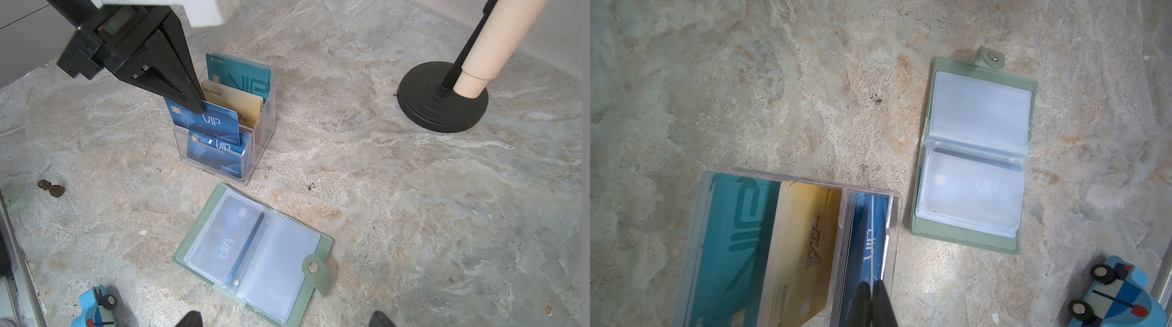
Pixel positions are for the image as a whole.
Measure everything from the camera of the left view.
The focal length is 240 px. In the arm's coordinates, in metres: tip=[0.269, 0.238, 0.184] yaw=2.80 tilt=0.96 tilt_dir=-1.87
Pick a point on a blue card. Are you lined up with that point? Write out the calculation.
Blue card: at (210, 123)
Going straight down, the gripper lands at: (289, 326)
Error right in the image ~ -0.083 m
Error up in the image ~ 0.192 m
Image right, in the arm's axes = (cos(yaw), sin(yaw)) = (cos(2.80), sin(2.80)) = (-0.942, 0.335)
Image up, in the arm's axes = (-sin(yaw), cos(yaw)) = (-0.335, -0.942)
Move = error right * image right + error up * image up = -0.083 * (-0.942, 0.335) + 0.192 * (-0.335, -0.942) = (0.014, -0.209) m
Goal = tip + move = (0.269, 0.238) + (0.014, -0.209) = (0.283, 0.029) m
Length of the move = sqrt(0.014**2 + (-0.209)**2) = 0.209 m
Lined up (within 0.02 m)? 0.209 >= 0.02, so no
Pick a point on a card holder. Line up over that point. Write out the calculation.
Card holder: at (188, 251)
Going straight down, the gripper lands at: (289, 326)
Error right in the image ~ -0.114 m
Error up in the image ~ 0.073 m
Image right, in the arm's axes = (cos(yaw), sin(yaw)) = (cos(2.80), sin(2.80)) = (-0.942, 0.335)
Image up, in the arm's axes = (-sin(yaw), cos(yaw)) = (-0.335, -0.942)
Move = error right * image right + error up * image up = -0.114 * (-0.942, 0.335) + 0.073 * (-0.335, -0.942) = (0.083, -0.107) m
Goal = tip + move = (0.269, 0.238) + (0.083, -0.107) = (0.352, 0.131) m
Length of the move = sqrt(0.083**2 + (-0.107)**2) = 0.135 m
Already lined up (within 0.02 m)? 0.135 >= 0.02, so no
